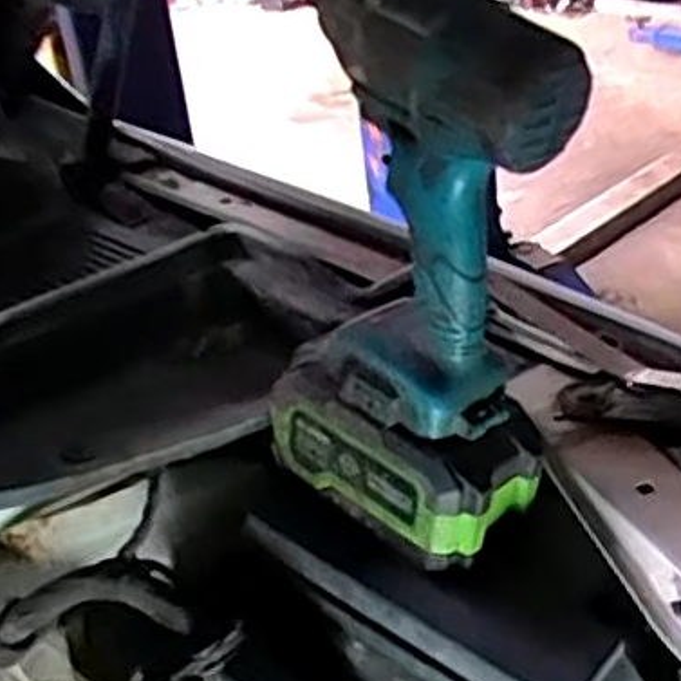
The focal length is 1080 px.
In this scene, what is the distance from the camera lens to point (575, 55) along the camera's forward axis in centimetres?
41.8

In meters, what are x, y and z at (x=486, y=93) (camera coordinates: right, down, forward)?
(0.057, -0.095, 0.412)

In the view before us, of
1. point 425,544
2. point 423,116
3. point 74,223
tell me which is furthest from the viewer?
point 74,223

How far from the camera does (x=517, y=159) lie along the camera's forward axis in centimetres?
42.8

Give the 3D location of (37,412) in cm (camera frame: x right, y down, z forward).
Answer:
(-14.9, 3.7, 57.1)

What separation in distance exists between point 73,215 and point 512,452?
1.280 feet

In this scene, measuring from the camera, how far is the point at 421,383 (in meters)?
0.505

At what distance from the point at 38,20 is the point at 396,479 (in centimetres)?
50.1

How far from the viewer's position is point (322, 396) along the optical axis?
0.543m

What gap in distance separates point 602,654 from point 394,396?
0.157 m

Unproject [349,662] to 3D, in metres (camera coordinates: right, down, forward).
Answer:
(0.006, 0.161, 0.545)

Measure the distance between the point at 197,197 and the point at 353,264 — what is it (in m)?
0.173

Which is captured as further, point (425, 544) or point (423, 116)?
point (425, 544)

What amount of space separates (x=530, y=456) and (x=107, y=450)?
8.06 inches

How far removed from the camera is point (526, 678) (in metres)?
0.488

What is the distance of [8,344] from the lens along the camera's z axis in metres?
0.573

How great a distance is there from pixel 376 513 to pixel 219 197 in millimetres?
373

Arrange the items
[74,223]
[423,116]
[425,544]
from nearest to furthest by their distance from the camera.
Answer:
[423,116]
[425,544]
[74,223]

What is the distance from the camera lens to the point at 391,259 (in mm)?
749

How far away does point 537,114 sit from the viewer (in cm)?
42.0

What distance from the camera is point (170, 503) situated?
60.8 cm
